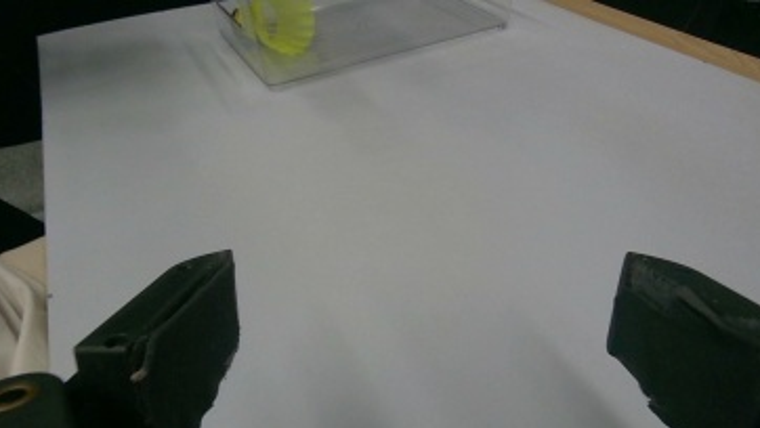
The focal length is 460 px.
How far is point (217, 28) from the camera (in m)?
0.47
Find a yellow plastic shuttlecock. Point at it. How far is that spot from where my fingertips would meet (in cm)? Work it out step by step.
Where the fingertips would meet: pixel (413, 278), depth ≈ 11.2 cm
Yellow plastic shuttlecock: pixel (284, 24), depth ≈ 40.3 cm
Forward = object depth - fingertip depth = 40.3 - 11.2 = 29.1 cm
Right of the fingertips ≈ -9.1 cm
Down from the fingertips ≈ -20.8 cm
Total distance = √(forward² + right² + down²) = √(29.1² + (-9.1)² + (-20.8)²) = 36.9 cm
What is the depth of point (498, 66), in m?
0.38
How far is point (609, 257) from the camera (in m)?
0.23
